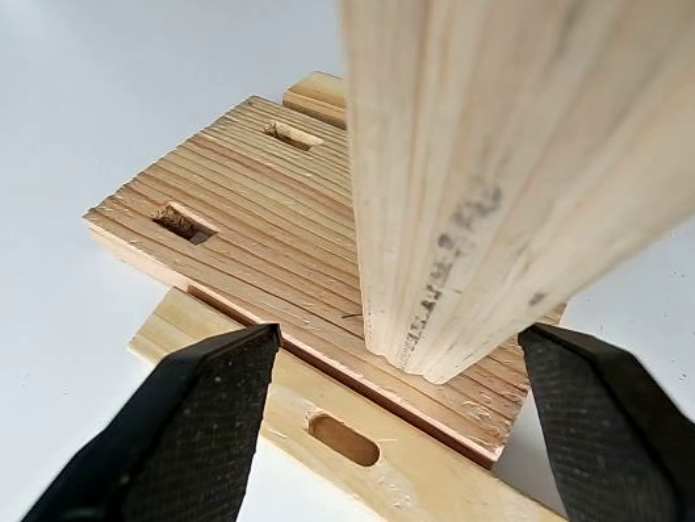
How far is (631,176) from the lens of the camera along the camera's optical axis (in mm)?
51

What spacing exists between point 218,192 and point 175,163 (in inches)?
1.36

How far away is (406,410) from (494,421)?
0.031 metres

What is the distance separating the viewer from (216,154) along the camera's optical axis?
0.232 meters

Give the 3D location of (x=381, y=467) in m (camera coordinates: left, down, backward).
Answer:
(-0.012, 0.073, -0.134)

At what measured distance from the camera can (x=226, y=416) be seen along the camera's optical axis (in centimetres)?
7.2

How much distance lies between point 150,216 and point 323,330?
107 mm

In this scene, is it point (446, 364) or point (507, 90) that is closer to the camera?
point (507, 90)

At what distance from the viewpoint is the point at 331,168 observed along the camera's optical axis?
221 mm

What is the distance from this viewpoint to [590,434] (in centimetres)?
6.1

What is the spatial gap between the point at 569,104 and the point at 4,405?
0.250 m

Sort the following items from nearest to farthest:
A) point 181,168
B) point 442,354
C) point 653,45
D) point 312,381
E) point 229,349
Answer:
point 653,45 < point 229,349 < point 442,354 < point 312,381 < point 181,168

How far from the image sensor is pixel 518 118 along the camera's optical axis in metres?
0.054

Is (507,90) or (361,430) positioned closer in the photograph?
(507,90)

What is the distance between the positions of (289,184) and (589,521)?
18.8 centimetres

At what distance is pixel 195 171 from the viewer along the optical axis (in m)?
0.222

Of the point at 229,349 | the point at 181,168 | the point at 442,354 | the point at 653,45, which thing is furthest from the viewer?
the point at 181,168

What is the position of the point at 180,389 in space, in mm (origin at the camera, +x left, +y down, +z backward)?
(26, 21, -65)

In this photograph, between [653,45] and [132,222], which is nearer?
[653,45]

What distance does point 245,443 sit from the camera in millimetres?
79

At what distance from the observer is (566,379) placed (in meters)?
0.069

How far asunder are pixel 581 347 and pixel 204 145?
8.70 inches

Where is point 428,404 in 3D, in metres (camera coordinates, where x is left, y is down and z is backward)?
(-0.029, 0.052, -0.138)
